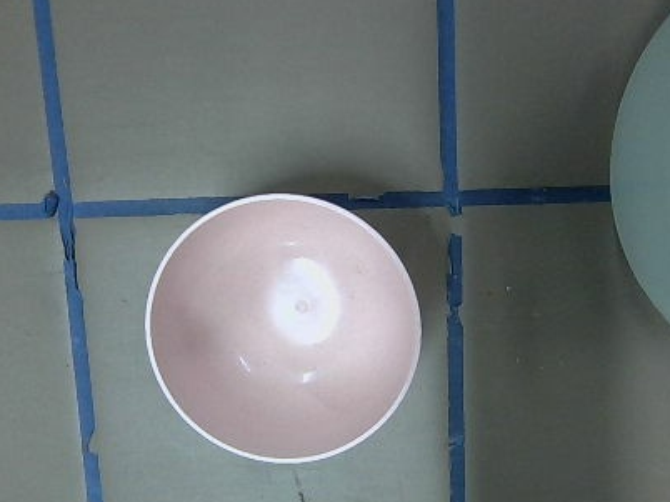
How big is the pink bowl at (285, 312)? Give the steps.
True size ≈ 14.9 cm
Edges: (145, 328), (420, 328)
Size in the image = 420 - 145 = 275 px
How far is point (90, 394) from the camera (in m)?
0.495
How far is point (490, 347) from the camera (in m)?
0.481
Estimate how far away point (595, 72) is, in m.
0.450
